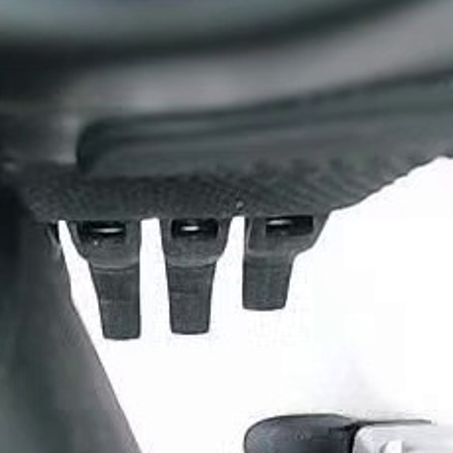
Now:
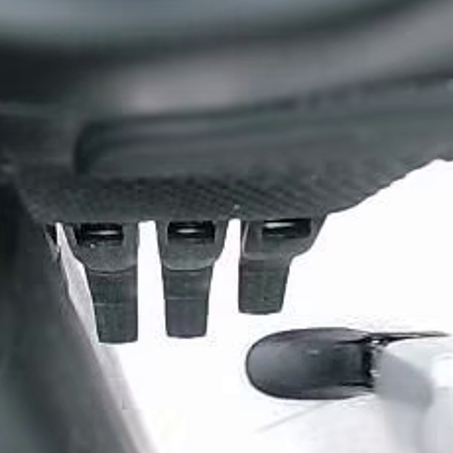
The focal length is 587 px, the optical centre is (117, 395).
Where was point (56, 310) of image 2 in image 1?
on the gripper
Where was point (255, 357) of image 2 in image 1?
[251, 438]
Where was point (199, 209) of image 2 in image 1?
on the gripper
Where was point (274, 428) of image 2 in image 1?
out of view
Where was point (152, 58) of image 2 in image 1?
on the gripper
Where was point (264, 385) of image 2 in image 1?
out of view
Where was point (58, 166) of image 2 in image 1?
on the gripper
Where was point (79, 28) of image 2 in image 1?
on the gripper
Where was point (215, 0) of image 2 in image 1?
on the gripper
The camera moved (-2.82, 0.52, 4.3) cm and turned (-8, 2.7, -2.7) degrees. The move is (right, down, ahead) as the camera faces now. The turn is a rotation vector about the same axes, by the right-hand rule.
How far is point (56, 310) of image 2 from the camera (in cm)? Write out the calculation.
In image 1: it moves with the camera, so can't triangulate
Depth by eye ≈ 6.7 cm
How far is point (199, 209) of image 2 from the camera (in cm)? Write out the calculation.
In image 1: it moves with the camera, so can't triangulate
Depth by eye ≈ 8.7 cm
